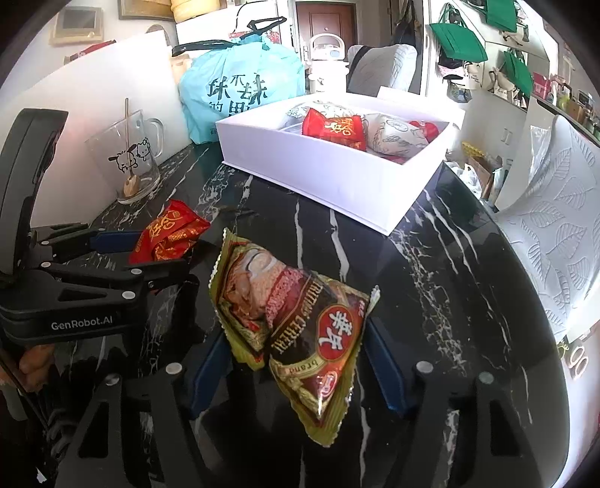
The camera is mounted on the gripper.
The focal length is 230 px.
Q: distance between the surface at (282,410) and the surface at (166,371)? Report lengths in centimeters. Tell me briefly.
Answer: Roughly 6.3 centimeters in a straight line.
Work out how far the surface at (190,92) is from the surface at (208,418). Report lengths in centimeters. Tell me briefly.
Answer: That's roughly 37.7 centimeters.
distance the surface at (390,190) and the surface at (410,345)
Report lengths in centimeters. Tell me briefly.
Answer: approx 10.1 centimeters
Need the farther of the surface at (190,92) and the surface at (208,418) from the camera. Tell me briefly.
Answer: That would be the surface at (190,92).
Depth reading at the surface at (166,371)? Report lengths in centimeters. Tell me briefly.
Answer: Estimated at 6.8 centimeters.
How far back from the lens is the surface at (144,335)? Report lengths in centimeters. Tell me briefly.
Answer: I'd say 12.8 centimeters.
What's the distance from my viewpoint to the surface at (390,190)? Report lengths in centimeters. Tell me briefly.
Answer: It's about 14.2 centimeters away.
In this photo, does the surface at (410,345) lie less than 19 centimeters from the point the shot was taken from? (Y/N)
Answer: Y
